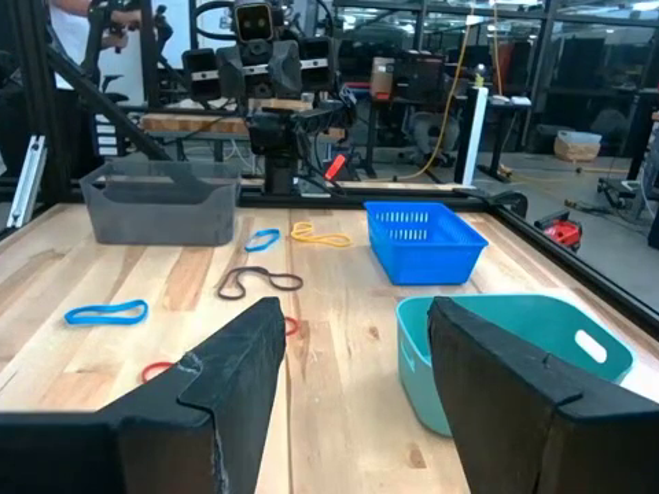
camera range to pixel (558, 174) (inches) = 188.6
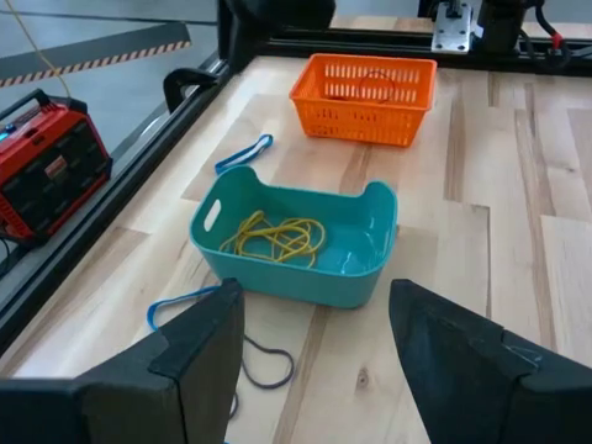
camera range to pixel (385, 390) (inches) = 10.8
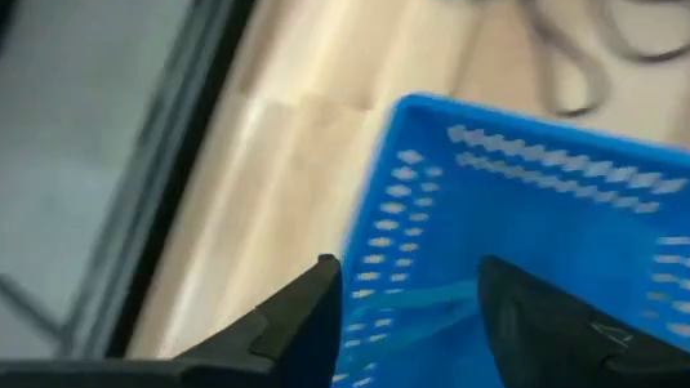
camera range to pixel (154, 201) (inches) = 9.8
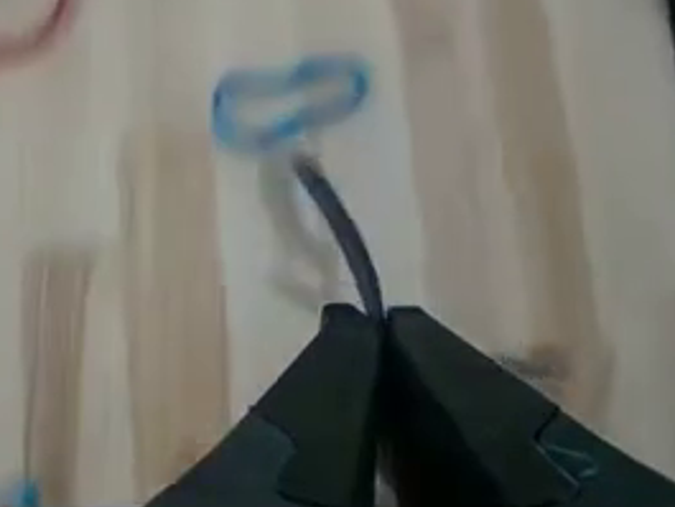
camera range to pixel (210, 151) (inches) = 14.6
